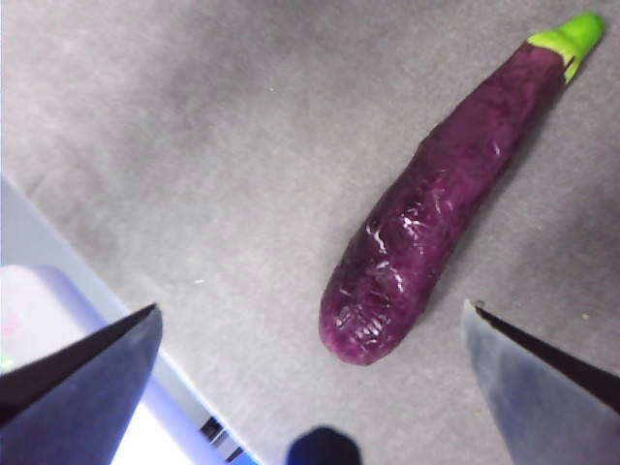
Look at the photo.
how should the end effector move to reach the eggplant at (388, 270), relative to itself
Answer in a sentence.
The end effector reaches the eggplant at (388, 270) with its fingertips after moving 2.6 cm to the right, 0.1 cm up and 2.9 cm forward.
